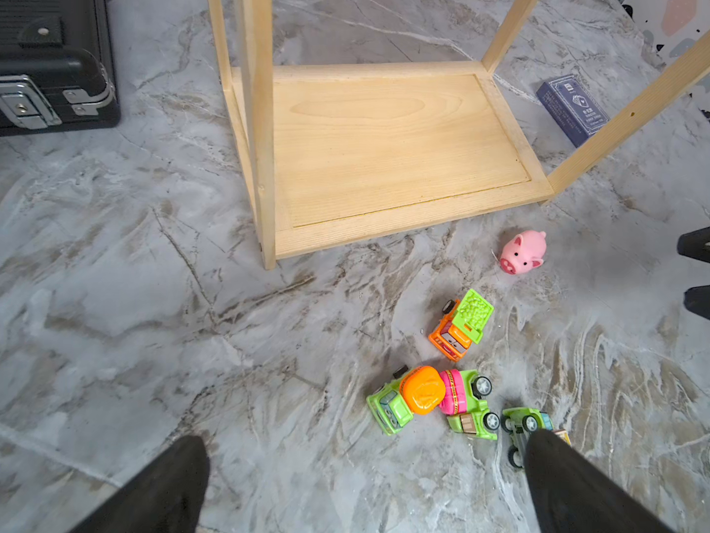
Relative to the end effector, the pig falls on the right.
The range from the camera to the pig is 305 millimetres.
